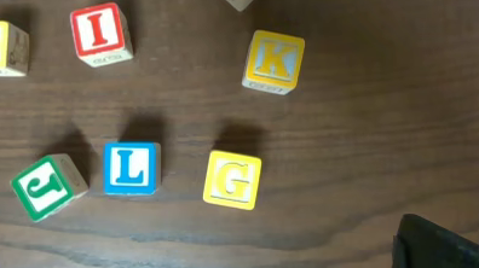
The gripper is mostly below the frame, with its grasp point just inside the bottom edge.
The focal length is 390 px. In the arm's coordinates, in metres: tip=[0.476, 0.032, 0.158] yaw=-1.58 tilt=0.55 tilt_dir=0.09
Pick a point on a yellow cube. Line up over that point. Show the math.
Yellow cube: at (231, 184)
Where the gripper would land: (199, 201)
Offset right in the picture ≈ 0.020 m
Offset up in the picture ≈ 0.013 m
Picture right, in the arm's axes = (cos(yaw), sin(yaw)) = (cos(-1.58), sin(-1.58)) = (-0.009, -1.000)
Picture up, in the arm's axes = (-sin(yaw), cos(yaw)) = (1.000, -0.009)
Move = offset right · picture right + offset up · picture up = 0.020 · (-0.009, -1.000) + 0.013 · (1.000, -0.009) = (0.013, -0.020) m
Goal = tip + move = (0.476, 0.032) + (0.013, -0.020) = (0.489, 0.012) m
Distance to move = √(0.013² + (-0.020)²) = 0.024 m
Lined up already (within 0.02 m)? 0.024 ≥ 0.02, so no
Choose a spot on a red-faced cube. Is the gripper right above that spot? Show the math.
Red-faced cube: at (99, 27)
Where the gripper would land: (199, 201)
Offset right in the picture ≈ -0.059 m
Offset up in the picture ≈ 0.106 m
Picture right, in the arm's axes = (cos(yaw), sin(yaw)) = (cos(-1.58), sin(-1.58)) = (-0.009, -1.000)
Picture up, in the arm's axes = (-sin(yaw), cos(yaw)) = (1.000, -0.009)
Move = offset right · picture right + offset up · picture up = -0.059 · (-0.009, -1.000) + 0.106 · (1.000, -0.009) = (0.107, 0.058) m
Goal = tip + move = (0.476, 0.032) + (0.107, 0.058) = (0.583, 0.090) m
Distance to move = √(0.107² + 0.058²) = 0.122 m
Lined up (within 0.02 m)? 0.122 ≥ 0.02, so no
